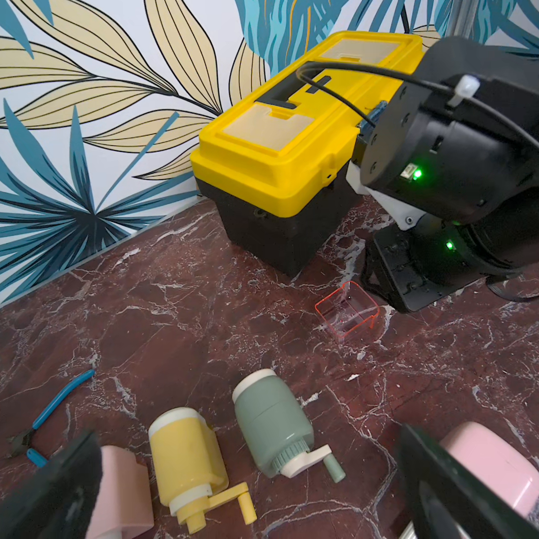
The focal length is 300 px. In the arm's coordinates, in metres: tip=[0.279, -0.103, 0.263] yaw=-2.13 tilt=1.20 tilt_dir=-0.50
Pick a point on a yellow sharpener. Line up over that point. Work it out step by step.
Yellow sharpener: pixel (192, 478)
Spot straight below the gripper: (292, 515)
Error right in the picture ≈ -0.075 m
Error up in the picture ≈ 0.019 m
Picture right, in the arm's axes = (cos(yaw), sin(yaw)) = (cos(-2.13), sin(-2.13)) = (-0.531, -0.848)
Picture up, in the arm's axes = (-sin(yaw), cos(yaw)) = (0.848, -0.531)
Move = error right × picture right + error up × picture up = -0.075 × (-0.531, -0.848) + 0.019 × (0.848, -0.531) = (0.056, 0.054) m
Target = tip + move = (0.279, -0.103) + (0.056, 0.054) = (0.335, -0.049) m
Length of the move = √(0.056² + 0.054²) = 0.078 m
Lined up to begin with (within 0.02 m)? 0.078 ≥ 0.02, so no
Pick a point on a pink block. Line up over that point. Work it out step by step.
Pink block: pixel (473, 444)
Spot straight below the gripper: (292, 515)
Error right in the picture ≈ 0.143 m
Error up in the picture ≈ 0.032 m
Picture right, in the arm's axes = (cos(yaw), sin(yaw)) = (cos(-2.13), sin(-2.13)) = (-0.531, -0.848)
Picture up, in the arm's axes = (-sin(yaw), cos(yaw)) = (0.848, -0.531)
Move = error right × picture right + error up × picture up = 0.143 × (-0.531, -0.848) + 0.032 × (0.848, -0.531) = (-0.049, -0.138) m
Target = tip + move = (0.279, -0.103) + (-0.049, -0.138) = (0.230, -0.241) m
Length of the move = √((-0.049)² + (-0.138)²) = 0.146 m
Lined up to begin with (within 0.02 m)? 0.146 ≥ 0.02, so no
